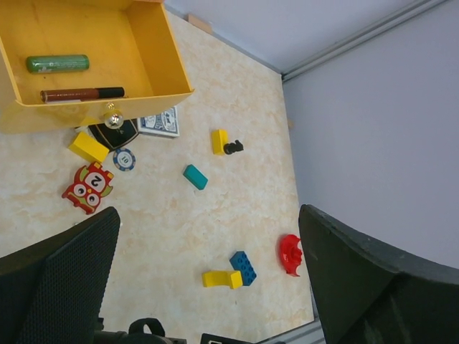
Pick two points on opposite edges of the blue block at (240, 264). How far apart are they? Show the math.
Real span ~ 6.9 cm
Opposite edges: (235, 253), (250, 283)
Span in the image = sqrt((250 - 235)**2 + (283 - 253)**2) = 34 px
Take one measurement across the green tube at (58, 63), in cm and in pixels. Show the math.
Real span ~ 6.9 cm
Opposite edges: (26, 65), (89, 62)
Span in the image = sqrt((89 - 26)**2 + (65 - 62)**2) = 63 px
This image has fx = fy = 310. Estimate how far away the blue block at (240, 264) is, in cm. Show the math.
Distance = focal length * real span / span in the image = 310 * 6.9 / 34 = 62.9 cm
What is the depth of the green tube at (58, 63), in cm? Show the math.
Distance = focal length * real span / span in the image = 310 * 6.9 / 63 = 34.0 cm
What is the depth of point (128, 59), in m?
0.448
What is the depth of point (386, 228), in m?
0.752
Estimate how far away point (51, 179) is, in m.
0.434
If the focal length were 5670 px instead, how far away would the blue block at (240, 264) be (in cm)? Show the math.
Distance = focal length * real span / span in the image = 5670 * 6.9 / 34 = 1150.7 cm
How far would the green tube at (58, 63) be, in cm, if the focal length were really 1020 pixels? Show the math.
Distance = focal length * real span / span in the image = 1020 * 6.9 / 63 = 111.7 cm
